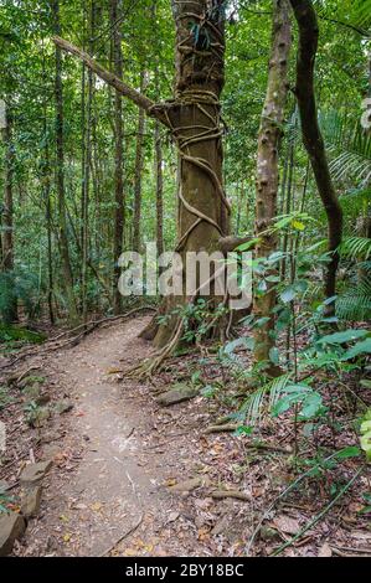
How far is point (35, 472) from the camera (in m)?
2.81
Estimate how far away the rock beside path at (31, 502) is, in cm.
247.6
